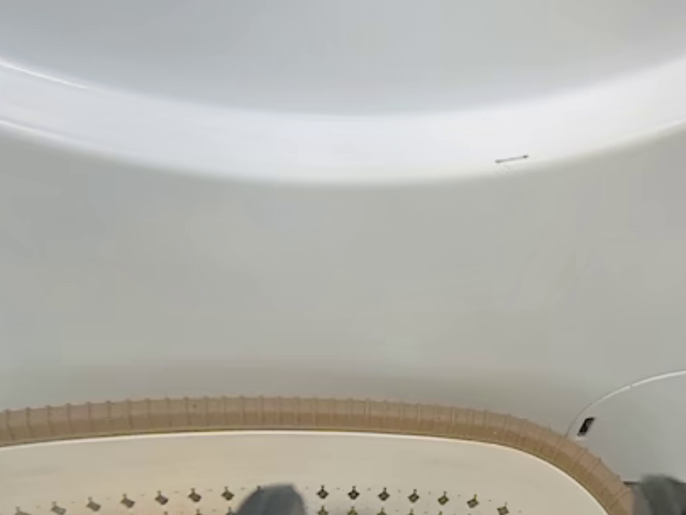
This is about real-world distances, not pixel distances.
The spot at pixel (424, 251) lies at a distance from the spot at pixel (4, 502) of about seven inches.
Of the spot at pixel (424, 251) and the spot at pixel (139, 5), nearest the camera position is the spot at pixel (139, 5).
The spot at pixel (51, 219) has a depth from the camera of eleven inches.
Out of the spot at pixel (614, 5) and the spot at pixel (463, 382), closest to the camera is the spot at pixel (614, 5).
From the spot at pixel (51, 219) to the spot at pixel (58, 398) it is four inches.
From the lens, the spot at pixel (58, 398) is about fourteen inches away.
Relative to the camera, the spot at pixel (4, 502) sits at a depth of twelve inches.
